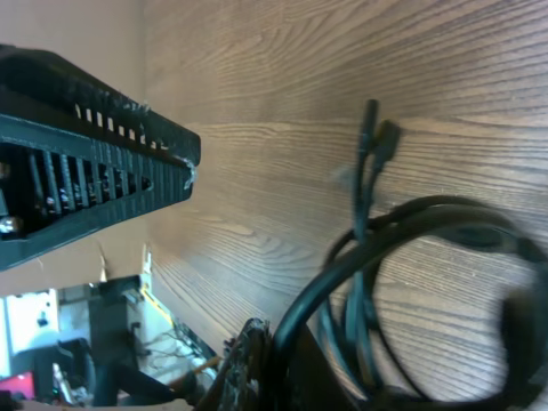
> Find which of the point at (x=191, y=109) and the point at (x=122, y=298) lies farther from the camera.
the point at (x=122, y=298)
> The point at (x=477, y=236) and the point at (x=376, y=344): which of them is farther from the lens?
the point at (x=376, y=344)
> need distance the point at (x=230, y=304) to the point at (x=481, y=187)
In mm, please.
469 millimeters
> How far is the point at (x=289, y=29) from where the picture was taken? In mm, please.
469 millimeters
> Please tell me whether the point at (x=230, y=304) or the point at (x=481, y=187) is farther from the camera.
the point at (x=230, y=304)
